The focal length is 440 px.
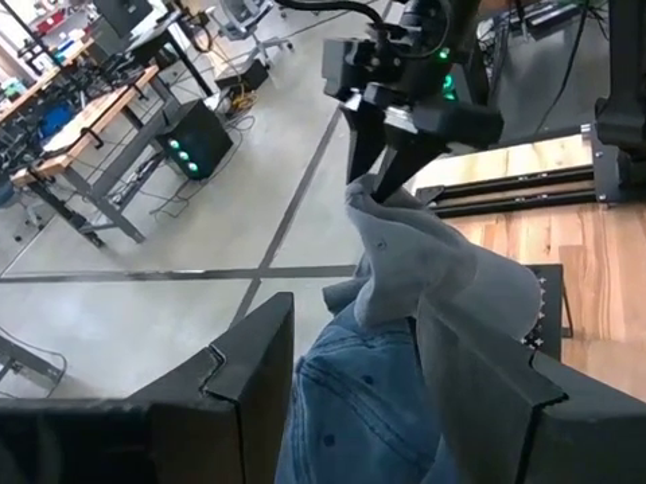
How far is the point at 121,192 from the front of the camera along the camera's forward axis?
342.7cm

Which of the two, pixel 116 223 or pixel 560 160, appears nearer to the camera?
pixel 560 160

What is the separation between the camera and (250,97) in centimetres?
433.1

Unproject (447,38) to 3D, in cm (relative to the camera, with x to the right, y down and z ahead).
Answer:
(9.9, -16.3, 34.8)

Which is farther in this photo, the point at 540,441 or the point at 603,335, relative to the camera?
the point at 603,335

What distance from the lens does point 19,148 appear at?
3.047 m

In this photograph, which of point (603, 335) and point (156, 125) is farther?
point (156, 125)

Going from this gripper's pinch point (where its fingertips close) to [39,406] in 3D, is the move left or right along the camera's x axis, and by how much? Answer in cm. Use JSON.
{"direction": "left", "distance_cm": 3.2}

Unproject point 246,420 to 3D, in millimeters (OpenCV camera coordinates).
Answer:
(-11, 25, 61)

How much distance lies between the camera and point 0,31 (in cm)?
358.6

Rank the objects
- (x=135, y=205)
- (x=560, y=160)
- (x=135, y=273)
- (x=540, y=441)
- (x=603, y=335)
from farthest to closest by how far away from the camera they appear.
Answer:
(x=135, y=205) > (x=135, y=273) > (x=560, y=160) > (x=603, y=335) > (x=540, y=441)

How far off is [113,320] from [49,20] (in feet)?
9.455

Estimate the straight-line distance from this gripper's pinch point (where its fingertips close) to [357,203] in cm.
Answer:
28.0

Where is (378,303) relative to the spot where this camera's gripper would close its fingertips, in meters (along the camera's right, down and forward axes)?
(0.036, 0.030, 0.248)

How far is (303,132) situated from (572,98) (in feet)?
6.068

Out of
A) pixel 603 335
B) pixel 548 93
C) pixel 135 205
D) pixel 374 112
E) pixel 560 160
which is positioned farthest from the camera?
pixel 135 205

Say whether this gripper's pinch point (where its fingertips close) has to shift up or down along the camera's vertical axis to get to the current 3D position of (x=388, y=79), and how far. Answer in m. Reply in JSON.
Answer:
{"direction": "up", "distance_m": 0.155}

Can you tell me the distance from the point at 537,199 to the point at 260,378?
808 mm

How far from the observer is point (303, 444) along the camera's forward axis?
34.6 centimetres

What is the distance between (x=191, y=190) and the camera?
3584mm

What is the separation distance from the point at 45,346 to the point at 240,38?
3.265 metres

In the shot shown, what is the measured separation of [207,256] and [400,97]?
2.590 meters

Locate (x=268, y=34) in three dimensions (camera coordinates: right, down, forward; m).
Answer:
(-0.613, -2.331, 4.876)

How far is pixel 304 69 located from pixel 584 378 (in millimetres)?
4531

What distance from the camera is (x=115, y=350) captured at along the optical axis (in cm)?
258.8

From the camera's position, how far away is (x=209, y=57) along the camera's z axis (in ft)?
14.145

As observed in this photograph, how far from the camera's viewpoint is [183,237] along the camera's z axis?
3.128 m
